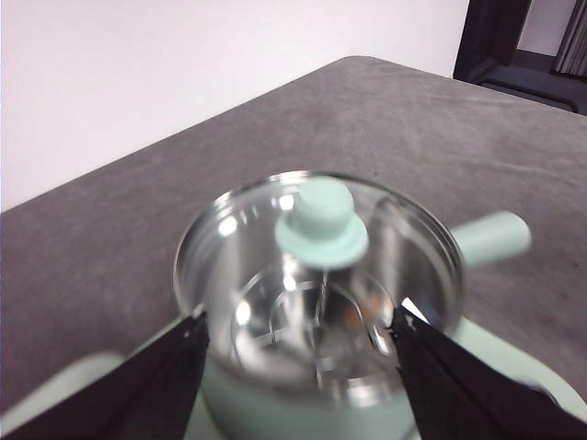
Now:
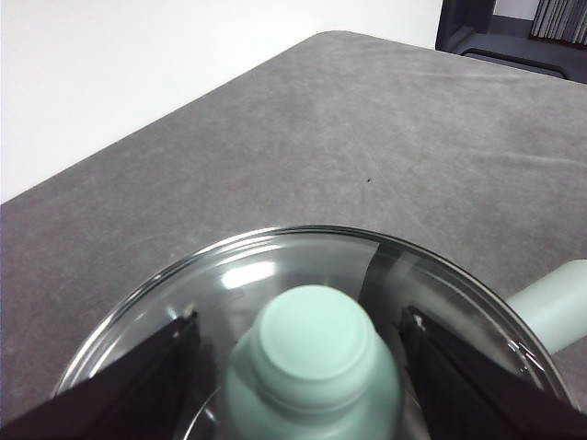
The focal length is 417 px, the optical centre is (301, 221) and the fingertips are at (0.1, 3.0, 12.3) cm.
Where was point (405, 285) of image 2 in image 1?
[393, 219]
